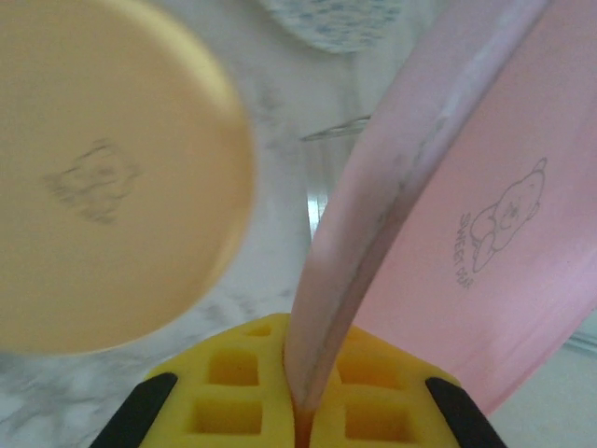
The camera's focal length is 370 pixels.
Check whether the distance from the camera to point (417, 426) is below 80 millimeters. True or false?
true

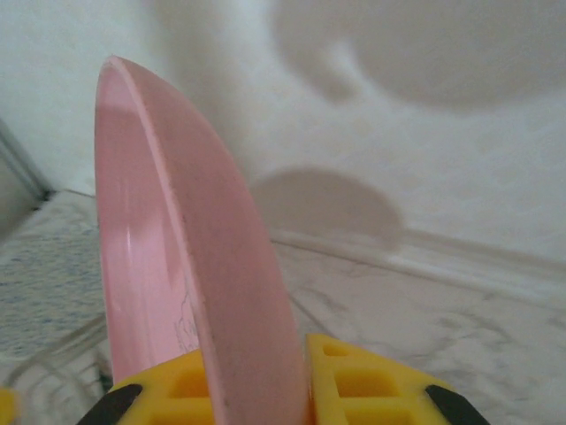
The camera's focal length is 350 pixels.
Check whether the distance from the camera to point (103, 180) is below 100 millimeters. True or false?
false

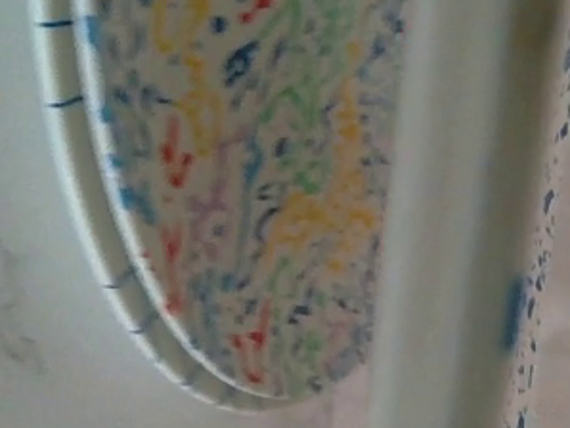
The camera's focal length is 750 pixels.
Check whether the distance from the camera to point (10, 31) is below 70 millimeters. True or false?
false

